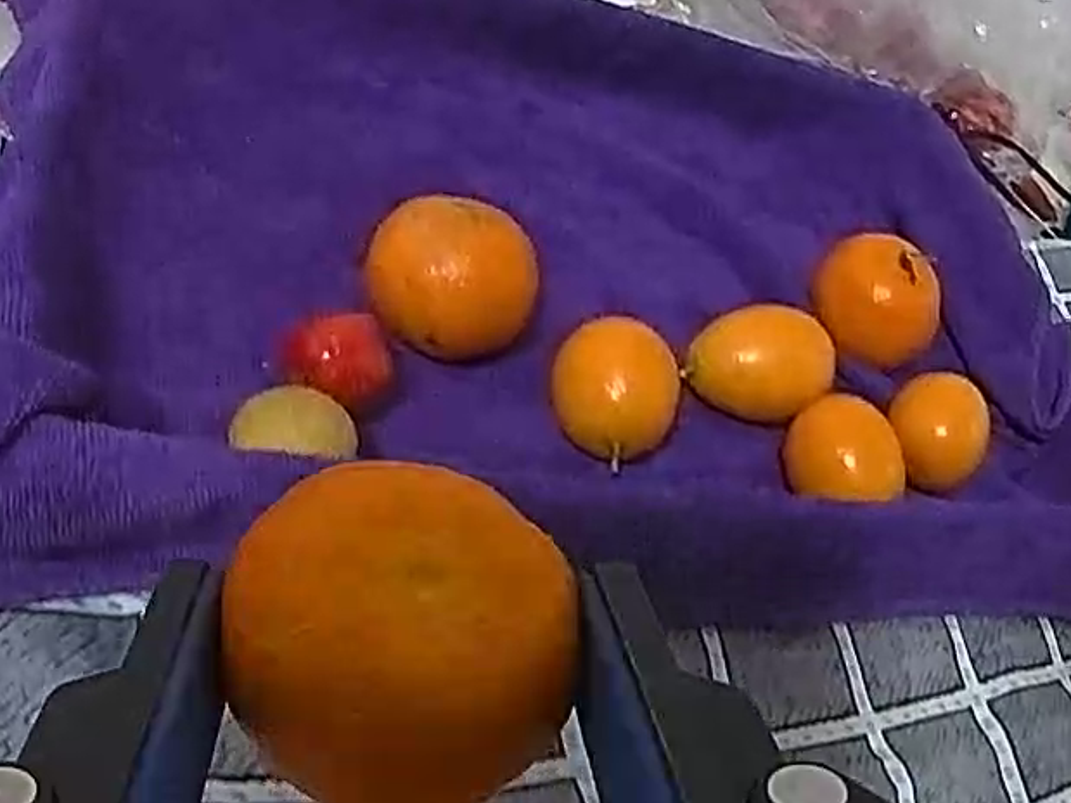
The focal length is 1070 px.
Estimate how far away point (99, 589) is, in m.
0.193
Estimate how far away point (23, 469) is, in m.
0.169
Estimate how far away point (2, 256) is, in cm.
19.9
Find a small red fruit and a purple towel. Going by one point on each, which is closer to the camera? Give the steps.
Small red fruit: at (334, 353), depth ~ 22.5 cm
Purple towel: at (417, 89), depth ~ 33.9 cm
Comparison: 22.5 < 33.9
Answer: small red fruit
